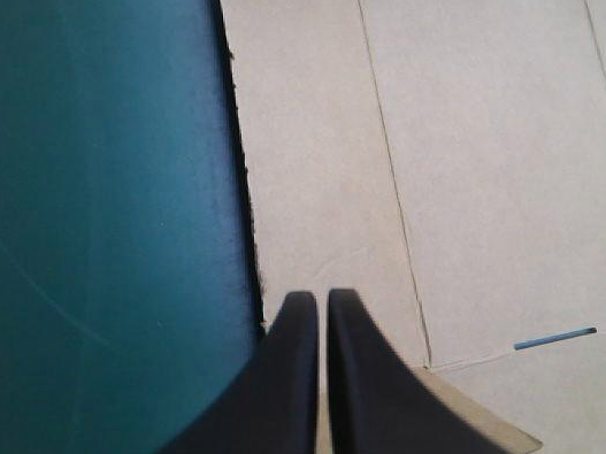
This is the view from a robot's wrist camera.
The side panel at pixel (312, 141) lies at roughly 35 centimetres from the camera.
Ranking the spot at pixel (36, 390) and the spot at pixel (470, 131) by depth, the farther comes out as the spot at pixel (470, 131).
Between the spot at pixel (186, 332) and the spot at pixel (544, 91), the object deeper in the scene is the spot at pixel (544, 91).
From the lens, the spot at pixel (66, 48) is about 33 centimetres away.
